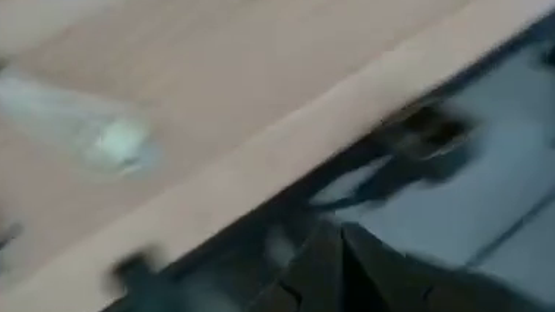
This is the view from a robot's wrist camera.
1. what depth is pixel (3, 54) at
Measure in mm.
193 millimeters
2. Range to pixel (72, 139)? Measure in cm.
22.0 centimeters
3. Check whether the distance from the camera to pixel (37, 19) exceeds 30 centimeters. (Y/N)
N
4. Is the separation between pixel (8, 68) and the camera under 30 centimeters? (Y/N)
Y
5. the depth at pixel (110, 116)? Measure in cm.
22.5 centimeters
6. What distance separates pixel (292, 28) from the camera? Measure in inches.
10.2 inches
